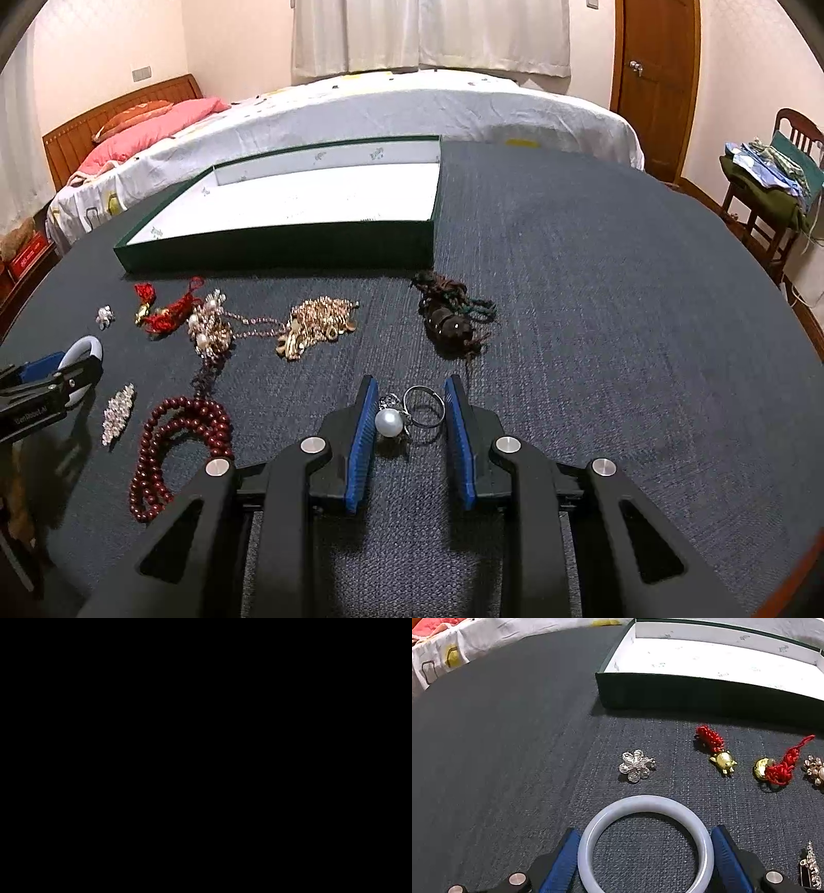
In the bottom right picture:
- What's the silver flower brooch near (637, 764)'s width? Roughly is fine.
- I'd put it at 2 cm.
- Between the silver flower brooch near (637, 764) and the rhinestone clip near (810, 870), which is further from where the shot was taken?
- I'd go with the silver flower brooch.
